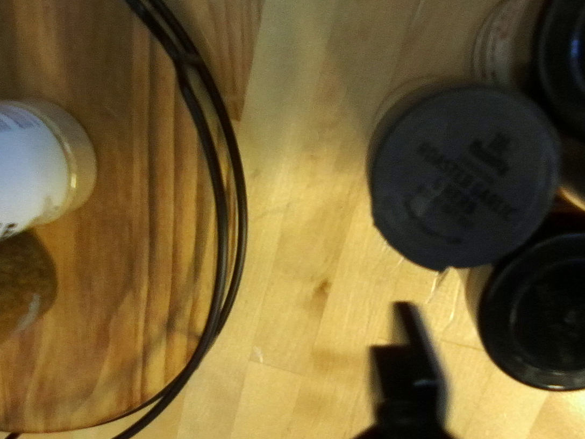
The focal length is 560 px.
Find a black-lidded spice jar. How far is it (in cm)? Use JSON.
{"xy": [464, 161], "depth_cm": 12.5}
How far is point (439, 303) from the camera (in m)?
0.255
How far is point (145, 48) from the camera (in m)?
0.207
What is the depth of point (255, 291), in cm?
26.4
